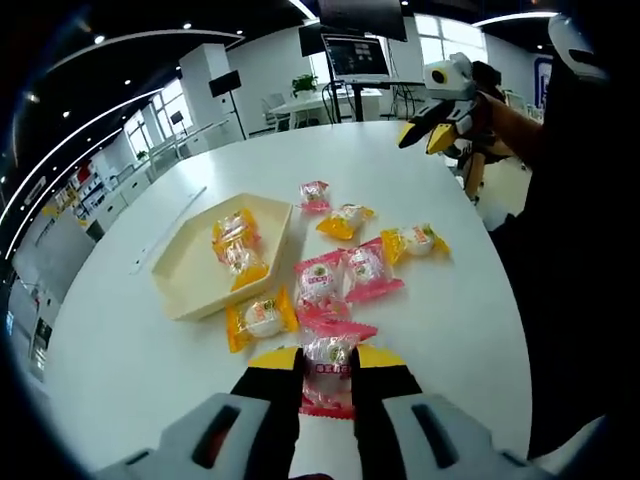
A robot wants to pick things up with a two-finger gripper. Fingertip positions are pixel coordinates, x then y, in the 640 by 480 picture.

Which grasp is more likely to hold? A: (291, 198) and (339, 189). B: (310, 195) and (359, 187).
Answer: A

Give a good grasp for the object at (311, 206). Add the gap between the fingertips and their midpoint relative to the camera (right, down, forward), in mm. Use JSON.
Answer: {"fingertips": [[295, 204], [333, 197]], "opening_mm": 57, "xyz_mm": [-18, -64, 309]}

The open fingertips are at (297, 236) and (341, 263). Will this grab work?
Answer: No

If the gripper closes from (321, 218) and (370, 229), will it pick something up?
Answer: Yes

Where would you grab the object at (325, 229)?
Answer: [[320, 215], [375, 236]]

